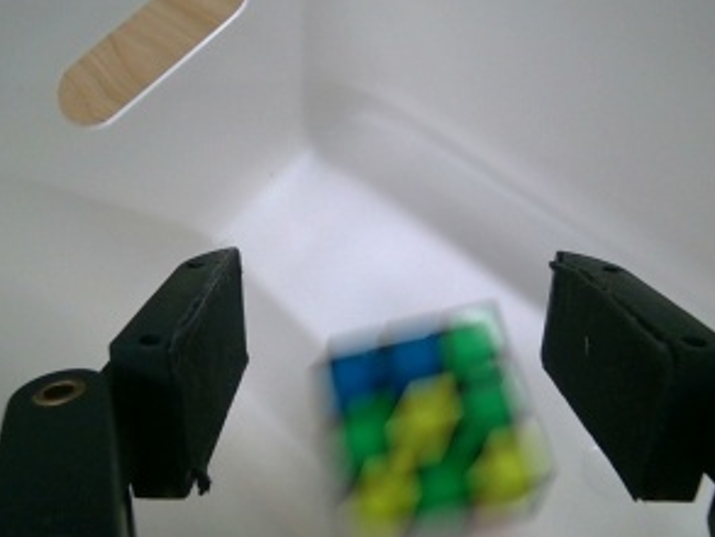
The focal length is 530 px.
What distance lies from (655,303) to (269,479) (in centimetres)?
17.6

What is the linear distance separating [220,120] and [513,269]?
0.14 metres

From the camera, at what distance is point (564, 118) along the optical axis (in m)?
0.20

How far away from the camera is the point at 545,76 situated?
0.19m

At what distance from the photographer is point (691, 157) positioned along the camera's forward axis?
175 mm

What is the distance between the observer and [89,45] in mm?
163

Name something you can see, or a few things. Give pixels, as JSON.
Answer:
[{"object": "small cube", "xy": [435, 423]}]

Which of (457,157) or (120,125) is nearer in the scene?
(120,125)

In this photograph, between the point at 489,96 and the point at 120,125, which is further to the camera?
the point at 489,96

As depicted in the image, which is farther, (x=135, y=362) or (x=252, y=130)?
(x=252, y=130)

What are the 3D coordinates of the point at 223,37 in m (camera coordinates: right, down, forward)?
(-0.051, -0.088, 0.201)

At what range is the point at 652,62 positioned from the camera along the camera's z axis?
0.16 m

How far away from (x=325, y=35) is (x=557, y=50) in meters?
0.10

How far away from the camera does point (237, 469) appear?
0.713 ft

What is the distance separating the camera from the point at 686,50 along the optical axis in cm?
15.3

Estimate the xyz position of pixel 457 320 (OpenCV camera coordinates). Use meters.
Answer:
(0.042, 0.022, 0.225)

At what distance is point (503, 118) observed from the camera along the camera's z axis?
0.22 metres

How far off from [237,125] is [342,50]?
59mm
